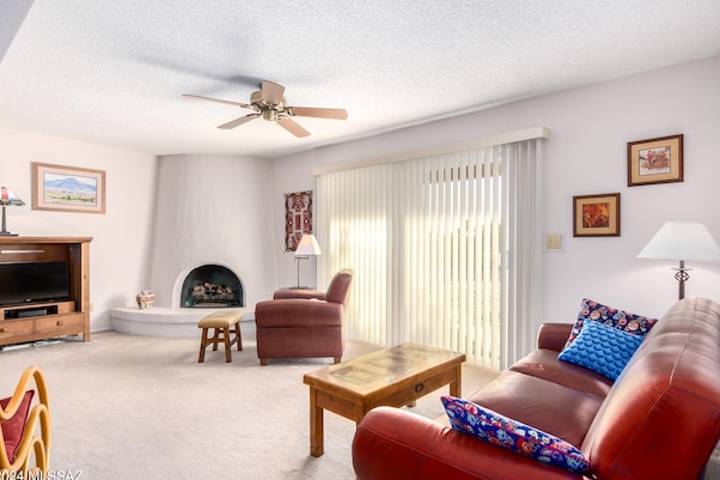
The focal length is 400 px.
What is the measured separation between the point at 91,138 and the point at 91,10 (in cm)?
334

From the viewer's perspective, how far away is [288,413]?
9.16ft

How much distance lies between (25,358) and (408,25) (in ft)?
15.8

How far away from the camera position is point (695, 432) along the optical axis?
2.81 ft

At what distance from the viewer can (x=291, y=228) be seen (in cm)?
602

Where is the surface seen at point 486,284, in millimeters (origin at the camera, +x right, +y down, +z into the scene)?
(1189, 418, 3749)

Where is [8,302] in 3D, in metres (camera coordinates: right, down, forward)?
(-3.95, 0.70, 4.52)

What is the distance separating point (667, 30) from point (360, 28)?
1872 millimetres

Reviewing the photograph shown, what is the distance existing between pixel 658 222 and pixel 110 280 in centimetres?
629

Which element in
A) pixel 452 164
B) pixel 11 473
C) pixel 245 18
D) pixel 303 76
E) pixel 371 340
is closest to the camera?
pixel 11 473

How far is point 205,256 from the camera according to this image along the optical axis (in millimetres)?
5917

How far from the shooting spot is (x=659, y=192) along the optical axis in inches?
115

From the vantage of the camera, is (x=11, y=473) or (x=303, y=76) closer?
(x=11, y=473)

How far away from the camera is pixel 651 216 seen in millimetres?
2957

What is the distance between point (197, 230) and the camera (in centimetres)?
590

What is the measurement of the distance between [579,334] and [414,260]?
2.10m

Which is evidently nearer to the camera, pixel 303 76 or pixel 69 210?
pixel 303 76

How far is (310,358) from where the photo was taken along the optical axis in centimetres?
408

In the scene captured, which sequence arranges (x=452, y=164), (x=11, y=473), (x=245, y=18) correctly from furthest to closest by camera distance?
(x=452, y=164)
(x=245, y=18)
(x=11, y=473)

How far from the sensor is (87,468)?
2.13 m

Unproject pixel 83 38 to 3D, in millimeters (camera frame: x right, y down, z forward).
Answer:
(-1740, -1262, 2539)

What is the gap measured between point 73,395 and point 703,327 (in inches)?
156

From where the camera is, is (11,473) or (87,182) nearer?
(11,473)
